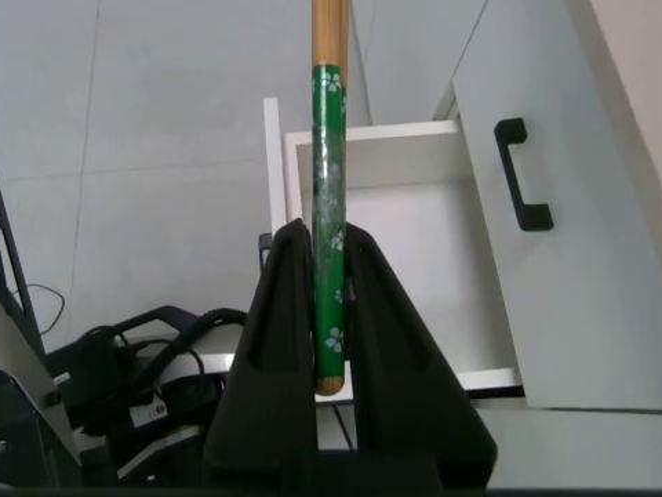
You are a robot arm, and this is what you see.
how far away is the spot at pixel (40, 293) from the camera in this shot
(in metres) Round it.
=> 1.00
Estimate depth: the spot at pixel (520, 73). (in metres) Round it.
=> 0.40
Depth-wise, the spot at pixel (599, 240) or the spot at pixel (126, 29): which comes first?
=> spot at pixel (599, 240)
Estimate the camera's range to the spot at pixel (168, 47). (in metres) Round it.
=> 1.21
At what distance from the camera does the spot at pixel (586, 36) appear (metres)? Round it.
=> 0.29
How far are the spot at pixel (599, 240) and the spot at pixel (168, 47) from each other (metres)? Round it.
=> 1.22
